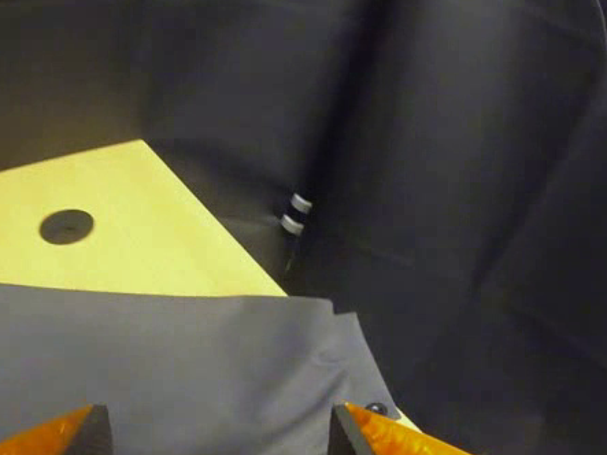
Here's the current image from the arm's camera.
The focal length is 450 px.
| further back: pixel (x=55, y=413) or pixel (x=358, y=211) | pixel (x=358, y=211) |
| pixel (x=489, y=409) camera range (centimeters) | 58.2 |
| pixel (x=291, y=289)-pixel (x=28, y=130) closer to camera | pixel (x=28, y=130) |
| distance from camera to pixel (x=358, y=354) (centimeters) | 28.1 |
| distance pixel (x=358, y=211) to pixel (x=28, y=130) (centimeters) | 43.2 |
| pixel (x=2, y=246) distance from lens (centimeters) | 31.7 |
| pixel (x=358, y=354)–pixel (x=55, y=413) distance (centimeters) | 19.8 |
